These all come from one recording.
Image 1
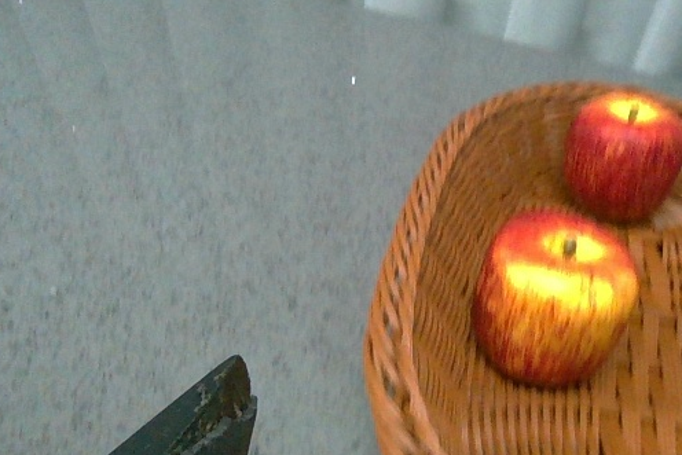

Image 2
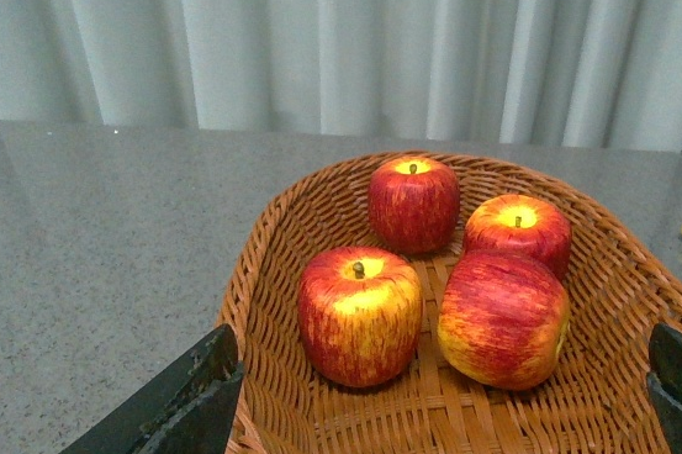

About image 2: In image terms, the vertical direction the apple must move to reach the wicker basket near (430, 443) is down.
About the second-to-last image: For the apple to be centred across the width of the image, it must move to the left.
